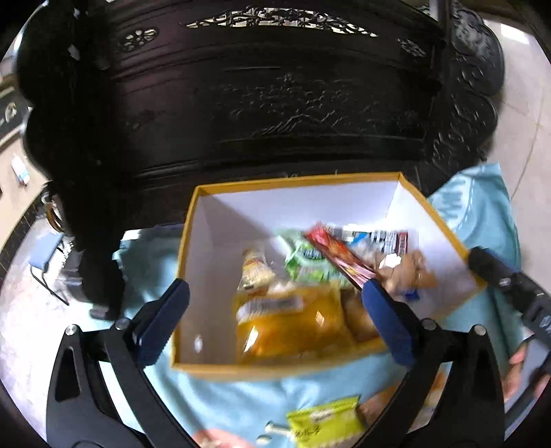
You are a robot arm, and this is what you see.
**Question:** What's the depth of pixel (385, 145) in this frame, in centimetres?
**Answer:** 34.7

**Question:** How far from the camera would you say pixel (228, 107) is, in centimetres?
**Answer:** 26.5

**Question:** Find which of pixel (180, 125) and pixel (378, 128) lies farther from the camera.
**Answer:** pixel (378, 128)

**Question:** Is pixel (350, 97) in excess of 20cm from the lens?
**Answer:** Yes.

